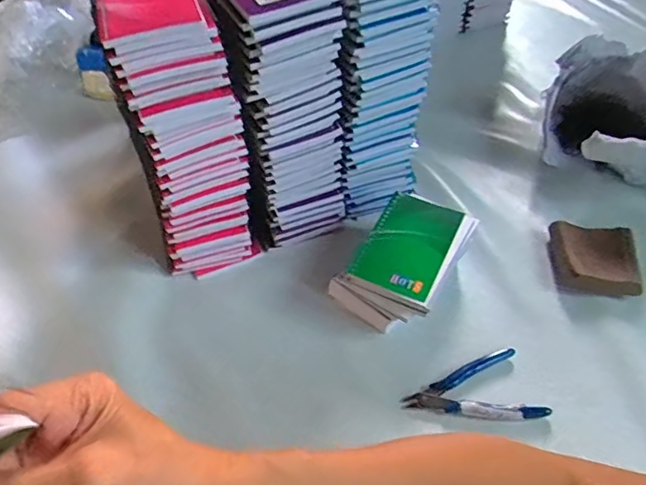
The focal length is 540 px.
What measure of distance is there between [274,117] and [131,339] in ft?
0.870

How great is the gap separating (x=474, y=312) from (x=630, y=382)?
0.156 meters

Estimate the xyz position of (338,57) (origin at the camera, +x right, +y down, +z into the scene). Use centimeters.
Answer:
(1.4, -17.4, 51.2)

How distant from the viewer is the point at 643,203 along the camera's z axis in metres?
0.701

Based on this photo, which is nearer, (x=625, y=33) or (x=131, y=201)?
(x=131, y=201)

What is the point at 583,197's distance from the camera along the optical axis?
2.346ft

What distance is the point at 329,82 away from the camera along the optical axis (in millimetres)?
522

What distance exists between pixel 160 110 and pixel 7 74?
0.554 m

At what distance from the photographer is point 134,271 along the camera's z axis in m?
0.612

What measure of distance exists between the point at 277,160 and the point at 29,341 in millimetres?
319

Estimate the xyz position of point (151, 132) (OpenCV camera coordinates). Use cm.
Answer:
(-15.0, -9.6, 46.8)

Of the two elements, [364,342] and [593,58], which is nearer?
[364,342]

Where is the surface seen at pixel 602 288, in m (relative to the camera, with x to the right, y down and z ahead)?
(0.296, 0.049, 0.584)

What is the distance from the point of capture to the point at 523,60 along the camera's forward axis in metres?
0.921

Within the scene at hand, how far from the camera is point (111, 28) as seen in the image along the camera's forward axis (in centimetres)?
42.7

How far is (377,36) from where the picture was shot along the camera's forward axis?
20.00 inches

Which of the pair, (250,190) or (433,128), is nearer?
(250,190)

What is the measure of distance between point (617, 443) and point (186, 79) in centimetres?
49.1

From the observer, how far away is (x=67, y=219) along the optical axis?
0.654 m

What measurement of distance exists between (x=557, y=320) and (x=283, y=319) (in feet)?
0.947

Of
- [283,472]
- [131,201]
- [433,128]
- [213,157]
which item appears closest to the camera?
[283,472]

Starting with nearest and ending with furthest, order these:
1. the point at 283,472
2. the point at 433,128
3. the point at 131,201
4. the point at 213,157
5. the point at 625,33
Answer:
the point at 283,472, the point at 213,157, the point at 131,201, the point at 433,128, the point at 625,33

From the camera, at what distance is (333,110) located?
55.0 centimetres
